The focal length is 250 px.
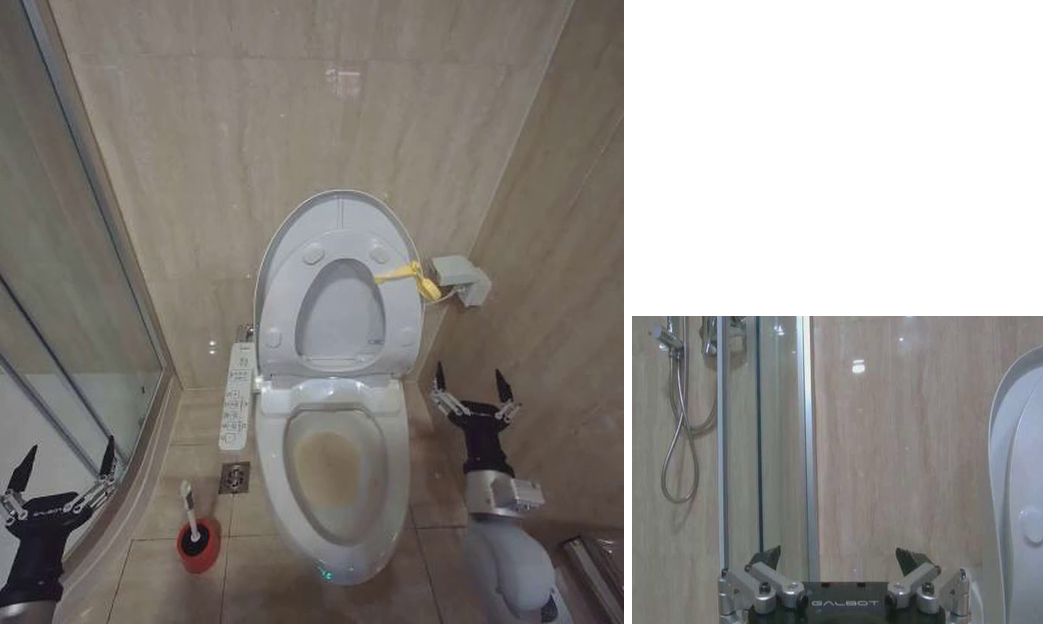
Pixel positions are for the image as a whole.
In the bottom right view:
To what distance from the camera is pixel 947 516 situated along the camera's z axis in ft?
2.593

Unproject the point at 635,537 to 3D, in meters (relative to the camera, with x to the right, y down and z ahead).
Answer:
(-0.761, 0.190, 0.882)

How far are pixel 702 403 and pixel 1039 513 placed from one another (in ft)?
3.186

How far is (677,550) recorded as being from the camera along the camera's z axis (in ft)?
2.823

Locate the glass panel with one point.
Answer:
(764, 423)

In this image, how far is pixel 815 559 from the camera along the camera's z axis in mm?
822

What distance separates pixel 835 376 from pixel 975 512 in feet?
1.882

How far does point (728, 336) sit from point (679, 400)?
1.946 ft

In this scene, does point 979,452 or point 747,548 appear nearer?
point 747,548

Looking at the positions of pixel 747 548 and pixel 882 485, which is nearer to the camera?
pixel 747 548

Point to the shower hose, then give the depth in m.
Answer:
(679, 423), 0.826 m

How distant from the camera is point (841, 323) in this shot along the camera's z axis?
0.855 metres

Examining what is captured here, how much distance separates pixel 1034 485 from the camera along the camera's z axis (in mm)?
416

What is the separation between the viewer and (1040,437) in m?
0.428

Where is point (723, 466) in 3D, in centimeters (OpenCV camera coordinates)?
(-18.4, -0.4, 38.4)

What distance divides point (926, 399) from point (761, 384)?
56.5 centimetres

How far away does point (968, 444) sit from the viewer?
31.29 inches

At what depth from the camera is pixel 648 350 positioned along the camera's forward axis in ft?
2.967
